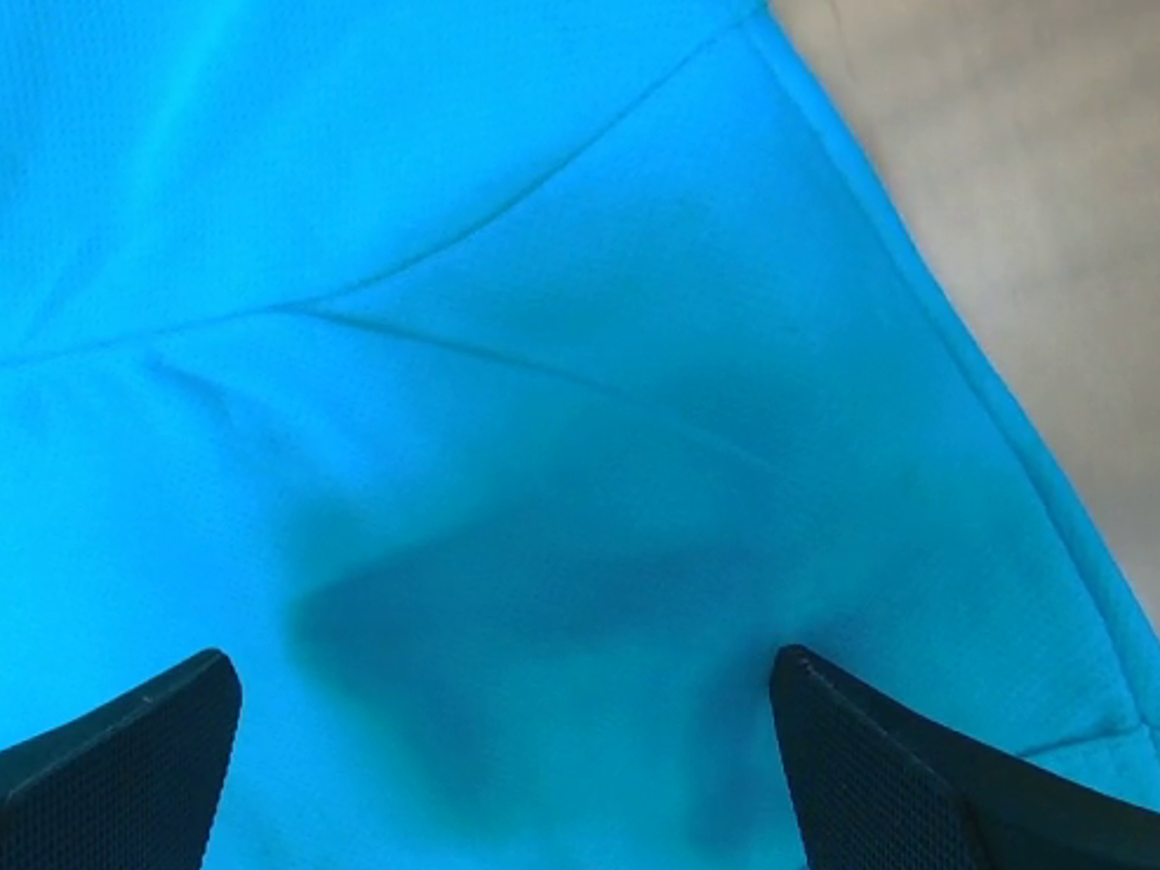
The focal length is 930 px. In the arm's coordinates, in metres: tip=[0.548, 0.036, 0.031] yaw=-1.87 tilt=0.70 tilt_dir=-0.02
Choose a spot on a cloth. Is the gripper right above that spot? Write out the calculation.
Cloth: at (469, 353)
Where the gripper would land: (513, 651)
Error right in the image ≈ -0.006 m
Error up in the image ≈ 0.050 m
Image right, in the arm's axes = (cos(yaw), sin(yaw)) = (cos(-1.87), sin(-1.87)) = (-0.295, -0.956)
Image up, in the arm's axes = (-sin(yaw), cos(yaw)) = (0.956, -0.295)
Move = error right * image right + error up * image up = -0.006 * (-0.295, -0.956) + 0.050 * (0.956, -0.295) = (0.050, -0.009) m
New position = tip + move = (0.548, 0.036) + (0.050, -0.009) = (0.598, 0.027) m
Distance to move = sqrt(0.050^2 + (-0.009)^2) = 0.051 m
Lined up (within 0.02 m)? 0.051 >= 0.02, so no
